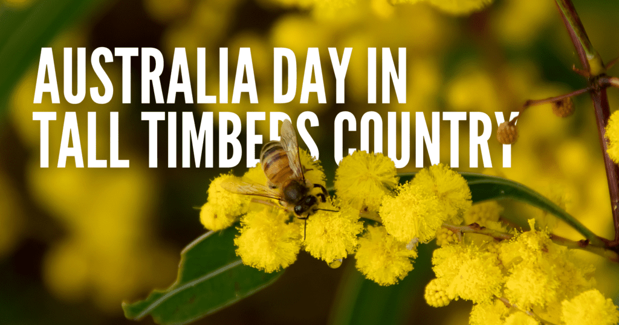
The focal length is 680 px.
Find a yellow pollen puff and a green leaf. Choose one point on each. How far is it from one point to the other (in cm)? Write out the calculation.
Yellow pollen puff: at (468, 272), depth ≈ 8.7 cm
Green leaf: at (515, 193), depth ≈ 9.6 cm
Offset in the image plane ≈ 1.3 cm
Depth offset = 9.6 - 8.7 = 0.9 cm
Total distance = √(offset in the image plane² + depth offset²) = √(1.3² + 0.9²) = 1.6 cm
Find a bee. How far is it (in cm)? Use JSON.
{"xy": [283, 177], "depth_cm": 10.6}
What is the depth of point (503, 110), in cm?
14.0
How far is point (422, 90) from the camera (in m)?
0.146
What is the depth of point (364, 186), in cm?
9.1
